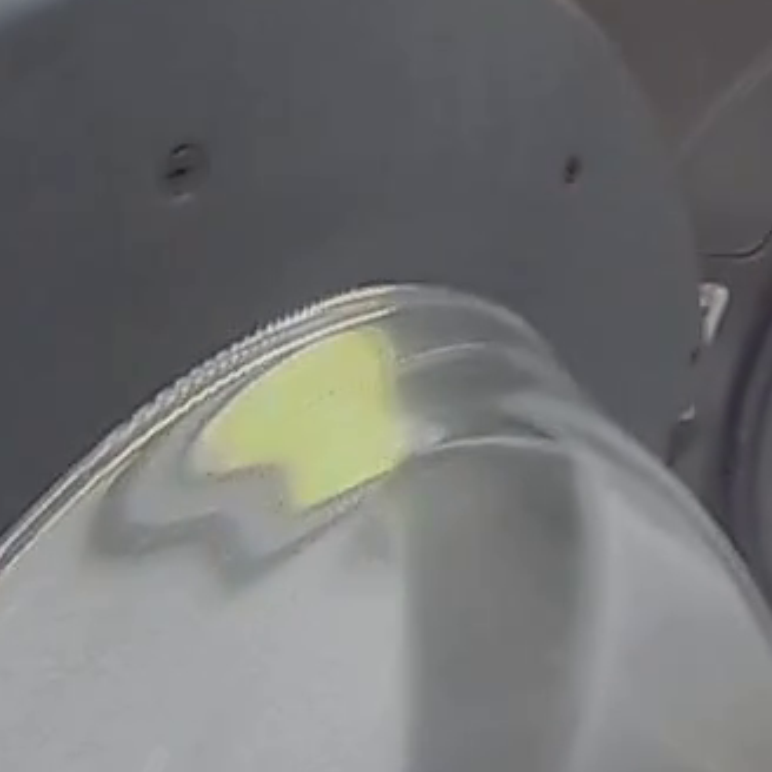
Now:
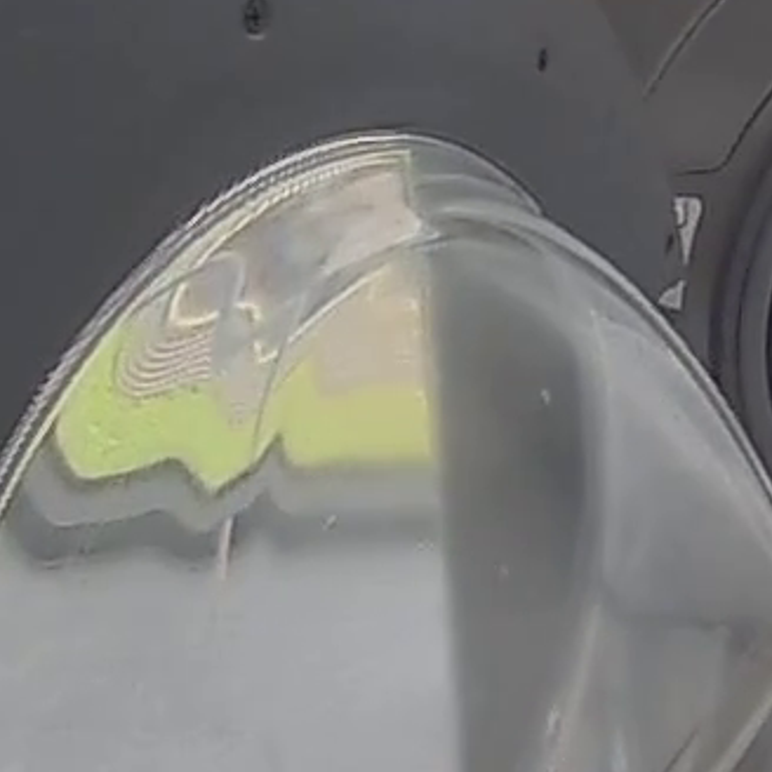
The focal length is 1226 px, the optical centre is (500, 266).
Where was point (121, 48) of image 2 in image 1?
out of view
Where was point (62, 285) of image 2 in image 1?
out of view
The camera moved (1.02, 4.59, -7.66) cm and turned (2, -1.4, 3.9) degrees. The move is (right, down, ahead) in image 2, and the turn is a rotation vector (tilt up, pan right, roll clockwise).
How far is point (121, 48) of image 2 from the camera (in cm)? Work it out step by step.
In image 1: out of view, so can't triangulate
Depth ≈ 22.9 cm
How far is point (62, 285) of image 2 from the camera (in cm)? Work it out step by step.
In image 1: out of view, so can't triangulate
Depth ≈ 22.6 cm
